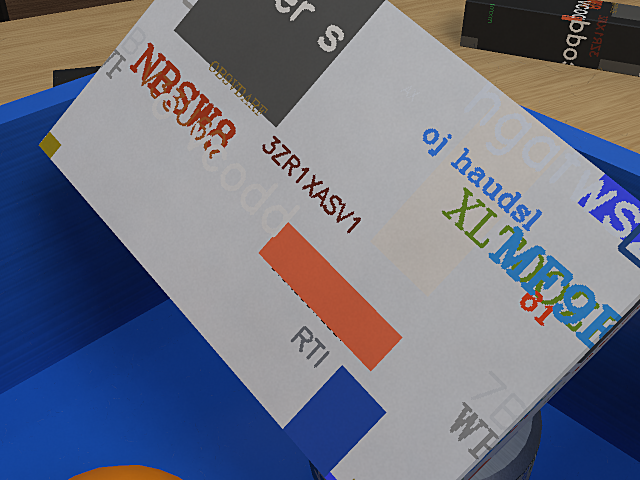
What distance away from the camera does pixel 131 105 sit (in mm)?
240

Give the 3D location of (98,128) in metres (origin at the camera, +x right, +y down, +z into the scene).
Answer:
(-0.069, -0.035, 0.243)

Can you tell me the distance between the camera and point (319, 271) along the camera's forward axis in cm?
21.0

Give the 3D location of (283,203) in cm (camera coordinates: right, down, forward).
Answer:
(-1.0, -1.0, 21.7)

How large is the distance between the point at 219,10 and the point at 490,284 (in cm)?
11.5

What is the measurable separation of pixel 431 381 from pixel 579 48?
464mm

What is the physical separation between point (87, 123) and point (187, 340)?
135 millimetres

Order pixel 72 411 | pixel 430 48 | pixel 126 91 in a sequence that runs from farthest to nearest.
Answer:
1. pixel 72 411
2. pixel 126 91
3. pixel 430 48

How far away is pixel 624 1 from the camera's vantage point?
70.8cm

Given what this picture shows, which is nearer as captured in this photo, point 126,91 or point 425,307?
point 425,307

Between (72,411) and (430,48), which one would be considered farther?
(72,411)

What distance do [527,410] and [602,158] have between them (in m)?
0.11

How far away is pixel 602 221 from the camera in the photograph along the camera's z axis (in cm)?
18.5

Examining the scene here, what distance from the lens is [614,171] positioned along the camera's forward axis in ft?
0.84

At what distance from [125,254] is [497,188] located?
0.20 m

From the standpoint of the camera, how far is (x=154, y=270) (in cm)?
22.9

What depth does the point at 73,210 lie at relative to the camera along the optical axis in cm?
31.0

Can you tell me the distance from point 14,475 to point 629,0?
0.65 m

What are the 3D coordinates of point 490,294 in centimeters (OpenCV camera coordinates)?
(4.2, 1.4, 19.2)

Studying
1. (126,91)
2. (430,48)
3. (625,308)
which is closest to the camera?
(625,308)

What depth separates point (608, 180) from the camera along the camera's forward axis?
0.19 m

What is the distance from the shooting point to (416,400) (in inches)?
7.69
